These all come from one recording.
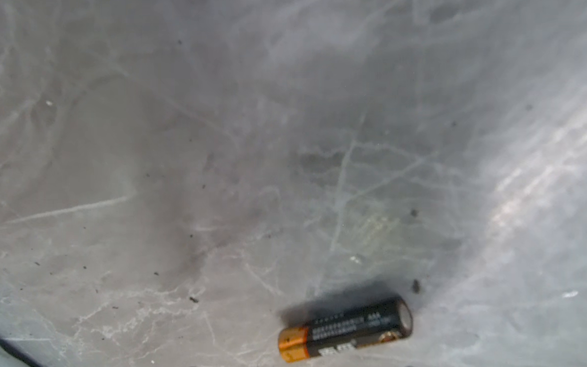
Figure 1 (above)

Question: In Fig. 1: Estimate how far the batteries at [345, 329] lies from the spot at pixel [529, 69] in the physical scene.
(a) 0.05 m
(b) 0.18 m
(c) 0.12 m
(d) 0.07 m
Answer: (d)

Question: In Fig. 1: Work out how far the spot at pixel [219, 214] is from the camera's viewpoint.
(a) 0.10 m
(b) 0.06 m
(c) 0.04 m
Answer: (a)

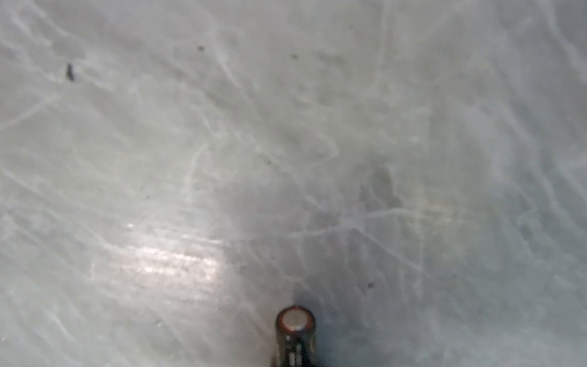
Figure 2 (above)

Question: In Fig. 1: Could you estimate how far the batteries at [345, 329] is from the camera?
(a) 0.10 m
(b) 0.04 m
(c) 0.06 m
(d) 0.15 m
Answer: (a)

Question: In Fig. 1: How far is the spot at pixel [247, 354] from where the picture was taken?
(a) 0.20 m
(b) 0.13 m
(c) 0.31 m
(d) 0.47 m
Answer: (b)

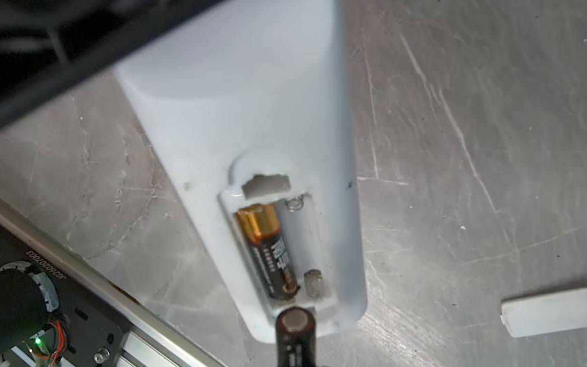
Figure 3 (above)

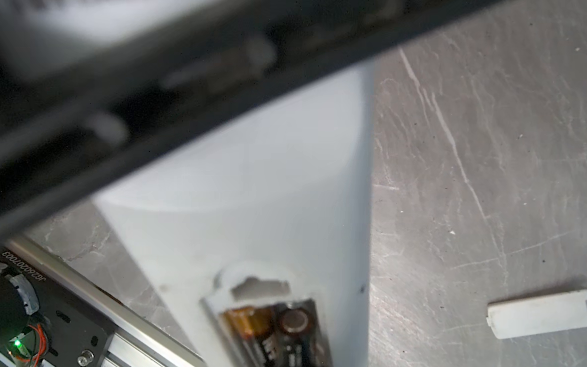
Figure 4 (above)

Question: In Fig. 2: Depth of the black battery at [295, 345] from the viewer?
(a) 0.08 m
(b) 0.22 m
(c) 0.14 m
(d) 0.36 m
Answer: (a)

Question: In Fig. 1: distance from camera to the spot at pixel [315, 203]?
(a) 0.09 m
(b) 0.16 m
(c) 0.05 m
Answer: (a)

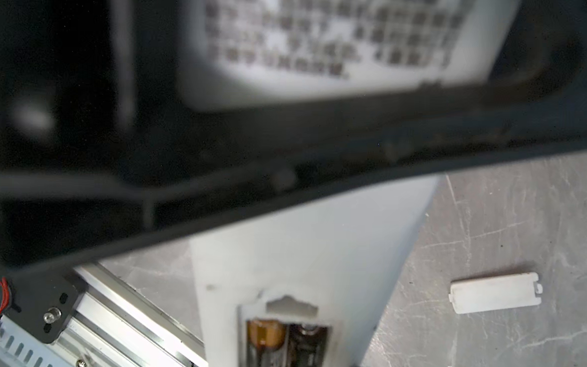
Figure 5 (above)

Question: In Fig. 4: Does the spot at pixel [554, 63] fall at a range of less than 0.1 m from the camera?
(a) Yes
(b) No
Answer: (b)

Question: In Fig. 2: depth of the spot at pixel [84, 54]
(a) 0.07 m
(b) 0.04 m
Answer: (a)

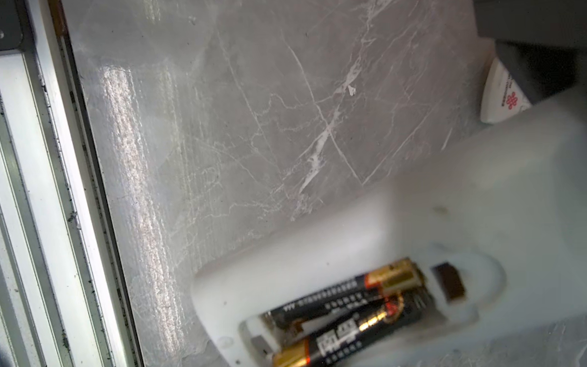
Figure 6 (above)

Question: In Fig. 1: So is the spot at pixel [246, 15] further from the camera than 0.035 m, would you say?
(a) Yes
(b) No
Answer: (a)

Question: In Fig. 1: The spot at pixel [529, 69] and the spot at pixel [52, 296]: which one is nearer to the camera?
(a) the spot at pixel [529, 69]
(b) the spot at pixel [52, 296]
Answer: (a)

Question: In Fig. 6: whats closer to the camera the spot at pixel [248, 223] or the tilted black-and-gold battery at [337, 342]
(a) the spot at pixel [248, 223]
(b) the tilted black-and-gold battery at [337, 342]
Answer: (b)

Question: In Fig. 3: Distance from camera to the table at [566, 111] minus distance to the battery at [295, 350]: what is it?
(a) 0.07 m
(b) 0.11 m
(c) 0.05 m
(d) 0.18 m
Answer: (b)

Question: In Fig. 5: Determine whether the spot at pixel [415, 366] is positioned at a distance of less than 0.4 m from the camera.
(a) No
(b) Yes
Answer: (b)

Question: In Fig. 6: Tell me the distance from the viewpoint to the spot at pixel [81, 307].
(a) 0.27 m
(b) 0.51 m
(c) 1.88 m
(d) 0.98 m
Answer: (a)

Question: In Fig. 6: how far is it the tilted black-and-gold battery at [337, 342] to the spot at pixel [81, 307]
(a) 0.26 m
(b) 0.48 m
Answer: (a)

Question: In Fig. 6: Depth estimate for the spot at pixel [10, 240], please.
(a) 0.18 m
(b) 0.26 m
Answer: (b)

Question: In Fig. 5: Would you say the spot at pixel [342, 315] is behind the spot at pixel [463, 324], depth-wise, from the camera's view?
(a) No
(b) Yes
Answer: (a)

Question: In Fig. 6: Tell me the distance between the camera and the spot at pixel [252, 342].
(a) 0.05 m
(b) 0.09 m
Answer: (b)

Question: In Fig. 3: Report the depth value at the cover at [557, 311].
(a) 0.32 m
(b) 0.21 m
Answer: (b)

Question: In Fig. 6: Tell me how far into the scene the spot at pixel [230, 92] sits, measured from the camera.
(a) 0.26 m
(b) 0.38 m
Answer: (a)

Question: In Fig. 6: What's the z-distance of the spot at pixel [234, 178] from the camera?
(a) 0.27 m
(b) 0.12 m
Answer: (a)

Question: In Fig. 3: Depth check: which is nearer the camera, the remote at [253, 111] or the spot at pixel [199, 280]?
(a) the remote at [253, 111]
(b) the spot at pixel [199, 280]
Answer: (a)

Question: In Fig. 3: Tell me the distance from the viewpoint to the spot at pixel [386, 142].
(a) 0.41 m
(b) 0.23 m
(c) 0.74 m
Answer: (b)

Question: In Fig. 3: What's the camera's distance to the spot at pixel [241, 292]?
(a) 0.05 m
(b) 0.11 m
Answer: (b)

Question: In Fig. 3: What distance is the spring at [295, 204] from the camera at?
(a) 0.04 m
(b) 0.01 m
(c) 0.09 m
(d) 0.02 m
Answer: (c)

